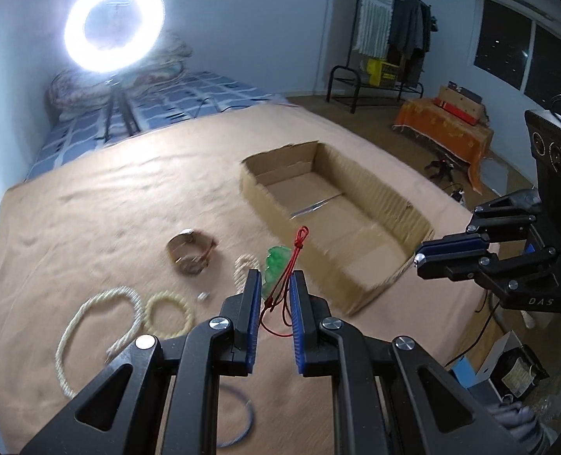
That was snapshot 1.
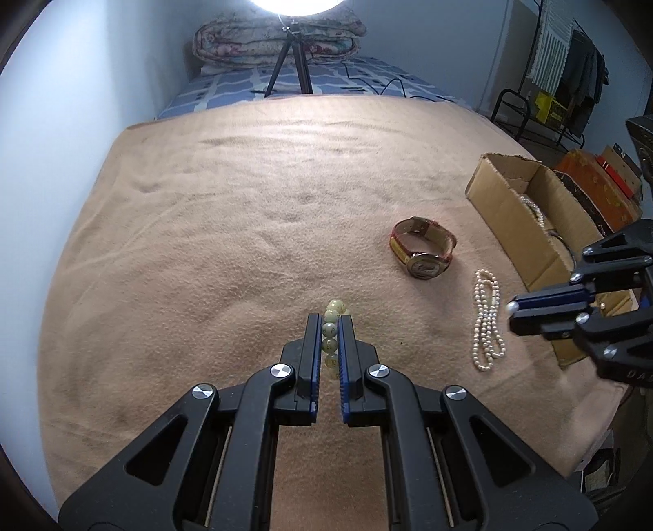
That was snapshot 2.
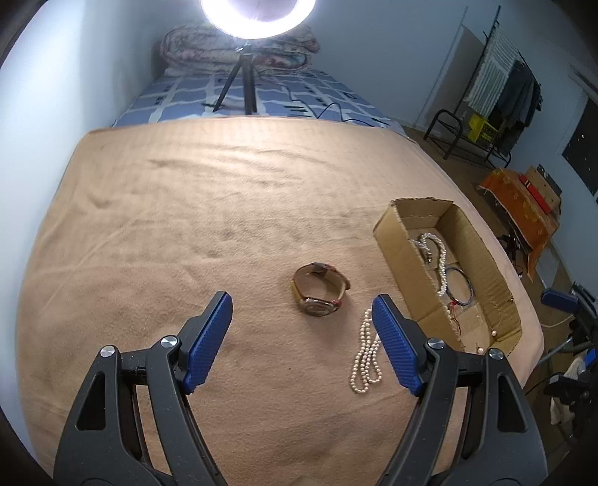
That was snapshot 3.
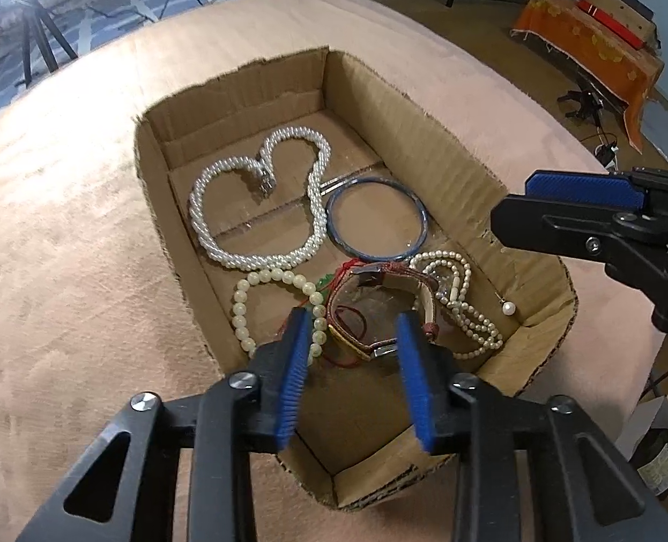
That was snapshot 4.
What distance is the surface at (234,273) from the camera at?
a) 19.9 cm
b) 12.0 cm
a
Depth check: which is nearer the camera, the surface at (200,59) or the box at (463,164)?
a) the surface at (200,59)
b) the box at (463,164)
b
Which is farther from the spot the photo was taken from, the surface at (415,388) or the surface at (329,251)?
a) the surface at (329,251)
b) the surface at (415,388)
a
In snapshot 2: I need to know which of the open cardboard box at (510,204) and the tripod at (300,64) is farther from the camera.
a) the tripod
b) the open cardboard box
a
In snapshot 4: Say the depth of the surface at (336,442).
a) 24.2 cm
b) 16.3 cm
b
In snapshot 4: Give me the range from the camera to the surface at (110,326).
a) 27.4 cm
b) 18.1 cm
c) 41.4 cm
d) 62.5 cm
b
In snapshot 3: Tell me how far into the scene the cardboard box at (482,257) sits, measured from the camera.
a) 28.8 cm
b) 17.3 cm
a
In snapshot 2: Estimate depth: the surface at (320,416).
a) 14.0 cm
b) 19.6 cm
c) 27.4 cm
a
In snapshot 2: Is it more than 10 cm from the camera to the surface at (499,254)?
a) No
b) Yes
b
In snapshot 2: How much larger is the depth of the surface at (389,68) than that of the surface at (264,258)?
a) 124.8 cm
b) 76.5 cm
b
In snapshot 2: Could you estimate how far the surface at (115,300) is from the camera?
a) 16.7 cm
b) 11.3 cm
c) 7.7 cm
a
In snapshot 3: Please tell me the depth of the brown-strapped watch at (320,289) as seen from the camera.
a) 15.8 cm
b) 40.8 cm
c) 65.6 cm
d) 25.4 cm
d
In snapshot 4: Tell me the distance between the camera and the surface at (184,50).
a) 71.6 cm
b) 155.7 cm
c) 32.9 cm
c
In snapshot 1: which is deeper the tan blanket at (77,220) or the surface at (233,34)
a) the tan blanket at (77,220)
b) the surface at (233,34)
b
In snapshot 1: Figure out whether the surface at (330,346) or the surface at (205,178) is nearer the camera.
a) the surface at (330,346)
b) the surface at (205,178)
a
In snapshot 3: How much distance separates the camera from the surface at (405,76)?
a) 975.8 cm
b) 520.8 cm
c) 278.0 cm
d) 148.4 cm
d
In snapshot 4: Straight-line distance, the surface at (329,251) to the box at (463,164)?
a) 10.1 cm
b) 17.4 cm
a
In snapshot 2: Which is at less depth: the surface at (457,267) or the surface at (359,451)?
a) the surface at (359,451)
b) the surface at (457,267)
a
